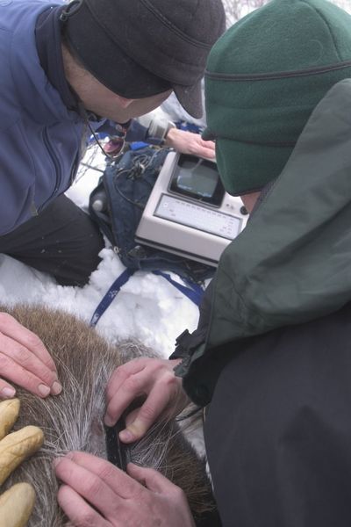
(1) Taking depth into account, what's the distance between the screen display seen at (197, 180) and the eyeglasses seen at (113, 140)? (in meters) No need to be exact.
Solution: About 0.22 m.
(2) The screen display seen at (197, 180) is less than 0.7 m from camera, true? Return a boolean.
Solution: False
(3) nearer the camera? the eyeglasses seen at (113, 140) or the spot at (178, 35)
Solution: The spot at (178, 35).
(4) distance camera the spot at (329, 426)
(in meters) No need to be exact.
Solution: About 0.60 m.
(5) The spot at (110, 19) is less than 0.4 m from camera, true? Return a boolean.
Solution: False
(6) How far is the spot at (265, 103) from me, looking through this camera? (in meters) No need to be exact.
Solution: About 0.72 m.
